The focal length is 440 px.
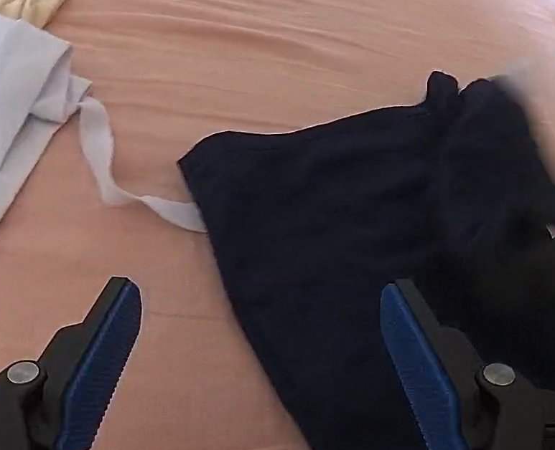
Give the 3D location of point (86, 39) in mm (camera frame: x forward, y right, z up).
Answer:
(291, -146, 139)

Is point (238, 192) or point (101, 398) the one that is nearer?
point (101, 398)

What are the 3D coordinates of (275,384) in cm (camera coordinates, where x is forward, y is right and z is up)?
(20.3, -0.1, -7.7)

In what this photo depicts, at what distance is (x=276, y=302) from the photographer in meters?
0.224

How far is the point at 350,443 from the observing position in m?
0.192

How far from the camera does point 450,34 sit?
427mm

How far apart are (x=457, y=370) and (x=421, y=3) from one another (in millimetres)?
485

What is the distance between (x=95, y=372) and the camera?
0.083m

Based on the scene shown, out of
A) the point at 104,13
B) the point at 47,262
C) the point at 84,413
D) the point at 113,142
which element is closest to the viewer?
the point at 84,413

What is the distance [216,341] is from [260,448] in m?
0.058

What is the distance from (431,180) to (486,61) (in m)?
0.233

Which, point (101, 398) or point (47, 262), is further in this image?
point (47, 262)

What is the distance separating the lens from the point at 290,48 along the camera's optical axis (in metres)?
0.340

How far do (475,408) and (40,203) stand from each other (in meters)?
0.228

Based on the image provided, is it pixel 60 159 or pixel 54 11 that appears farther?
pixel 54 11

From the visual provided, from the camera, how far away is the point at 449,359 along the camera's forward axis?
8.4 centimetres

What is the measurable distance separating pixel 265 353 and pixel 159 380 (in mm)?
53

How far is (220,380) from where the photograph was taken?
7.97 inches

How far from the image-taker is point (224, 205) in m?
0.243

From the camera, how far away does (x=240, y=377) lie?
20.5cm

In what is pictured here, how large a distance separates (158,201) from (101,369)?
16.5cm

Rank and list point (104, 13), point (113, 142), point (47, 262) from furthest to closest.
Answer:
point (104, 13) → point (113, 142) → point (47, 262)

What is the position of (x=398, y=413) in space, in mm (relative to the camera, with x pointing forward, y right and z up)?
(200, 60, -96)
